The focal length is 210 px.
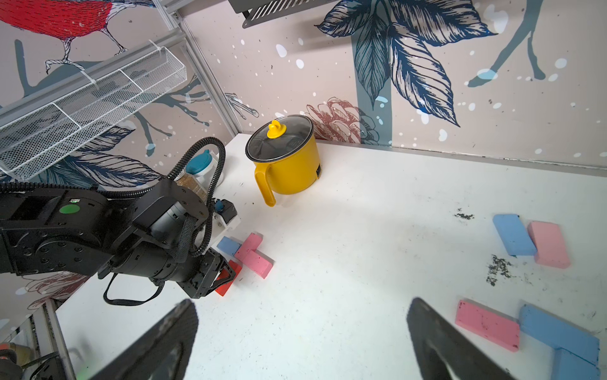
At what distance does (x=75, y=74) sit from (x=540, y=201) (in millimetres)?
981

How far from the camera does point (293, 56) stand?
56.8cm

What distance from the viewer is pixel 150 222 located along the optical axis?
258 mm

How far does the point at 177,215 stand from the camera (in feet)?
0.870

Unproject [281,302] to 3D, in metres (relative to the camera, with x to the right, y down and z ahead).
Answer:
(-0.036, 0.190, 0.379)

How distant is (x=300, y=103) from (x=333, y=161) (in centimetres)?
21.0

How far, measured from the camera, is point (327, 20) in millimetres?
468

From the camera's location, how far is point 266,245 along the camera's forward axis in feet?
1.543

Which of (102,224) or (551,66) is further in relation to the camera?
(551,66)

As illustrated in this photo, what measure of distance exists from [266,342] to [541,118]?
60.3 centimetres

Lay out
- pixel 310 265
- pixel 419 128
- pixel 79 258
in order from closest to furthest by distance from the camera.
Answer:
pixel 79 258 < pixel 310 265 < pixel 419 128

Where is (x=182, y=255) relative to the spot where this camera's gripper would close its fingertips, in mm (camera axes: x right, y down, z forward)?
(-155, 31, 181)

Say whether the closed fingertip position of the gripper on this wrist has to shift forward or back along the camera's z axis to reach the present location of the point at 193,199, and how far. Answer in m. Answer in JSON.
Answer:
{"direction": "forward", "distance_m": 0.208}

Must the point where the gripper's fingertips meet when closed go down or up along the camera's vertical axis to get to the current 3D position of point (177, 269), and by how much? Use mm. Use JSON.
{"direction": "down", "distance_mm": 60}

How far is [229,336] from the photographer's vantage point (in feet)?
1.205

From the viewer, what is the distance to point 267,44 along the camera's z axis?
58.2 centimetres

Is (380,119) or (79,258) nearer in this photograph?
(79,258)

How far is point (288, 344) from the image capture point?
1.096 feet

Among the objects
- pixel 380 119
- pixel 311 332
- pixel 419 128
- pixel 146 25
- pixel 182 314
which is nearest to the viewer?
pixel 182 314

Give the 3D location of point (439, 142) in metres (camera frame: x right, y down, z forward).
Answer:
(0.329, -0.099, 0.508)

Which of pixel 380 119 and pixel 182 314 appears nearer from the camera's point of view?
pixel 182 314

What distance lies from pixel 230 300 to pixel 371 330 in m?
0.258

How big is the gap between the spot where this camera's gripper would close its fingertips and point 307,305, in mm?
301

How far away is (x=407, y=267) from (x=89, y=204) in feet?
1.463

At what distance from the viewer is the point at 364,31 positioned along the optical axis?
44.4 centimetres

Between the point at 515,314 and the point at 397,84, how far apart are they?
0.426m

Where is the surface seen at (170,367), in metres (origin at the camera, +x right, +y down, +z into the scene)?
(-0.050, 0.063, 0.081)
